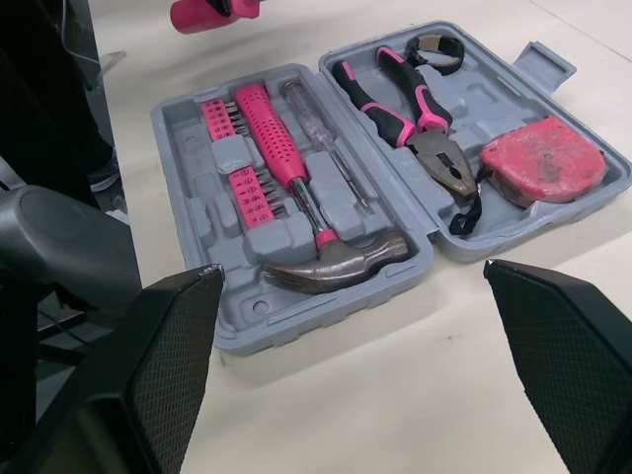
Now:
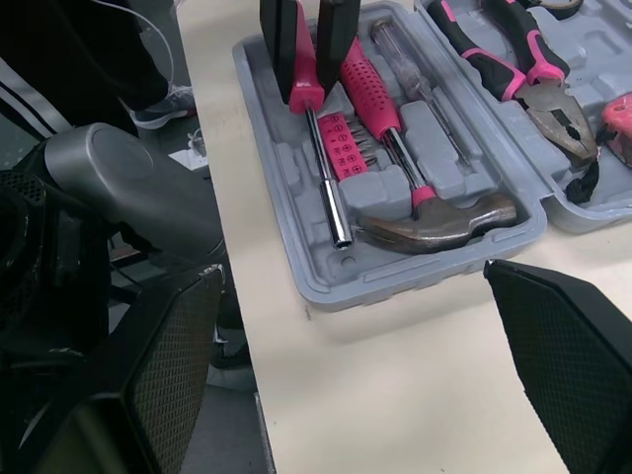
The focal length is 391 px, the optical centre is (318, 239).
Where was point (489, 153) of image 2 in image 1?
[383, 195]
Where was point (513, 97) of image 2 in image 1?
[405, 144]
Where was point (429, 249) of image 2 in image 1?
[331, 288]
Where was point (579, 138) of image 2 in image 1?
[460, 177]
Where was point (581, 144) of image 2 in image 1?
[462, 182]
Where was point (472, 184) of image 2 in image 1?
[370, 224]
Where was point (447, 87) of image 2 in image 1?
[347, 138]
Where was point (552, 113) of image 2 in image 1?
[438, 156]
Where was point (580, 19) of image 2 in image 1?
[462, 74]
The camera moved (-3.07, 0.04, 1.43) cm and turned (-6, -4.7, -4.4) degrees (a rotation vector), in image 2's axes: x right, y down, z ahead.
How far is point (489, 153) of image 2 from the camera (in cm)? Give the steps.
Same point in image 1: (383, 195)
Lens distortion: small
With the camera's turn undone = (383, 195) rotated by (6, 4.7, 4.4) degrees = (423, 158)
Disparity in x = 423 - 489 = -66 px
Pixels from centre = 423 - 318 = 105 px
Depth = (focal length * move right - pixels from centre * move ahead) / disparity = (391 * (-3.07) - 105 * 1.43) / (-66) = (-1200.37 - 150.15) / (-66) = -1350.52 / (-66) = 20.5 cm
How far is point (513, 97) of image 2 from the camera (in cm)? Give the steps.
Same point in image 1: (405, 144)
Lens distortion: small
With the camera's turn undone = (405, 144) rotated by (6, 4.7, 4.4) degrees = (452, 105)
Disparity in x = 452 - 513 = -61 px
Pixels from centre = 452 - 318 = 134 px
Depth = (focal length * move right - pixels from centre * move ahead) / disparity = (391 * (-3.07) - 134 * 1.43) / (-61) = (-1200.37 - 191.62) / (-61) = -1391.99 / (-61) = 22.8 cm
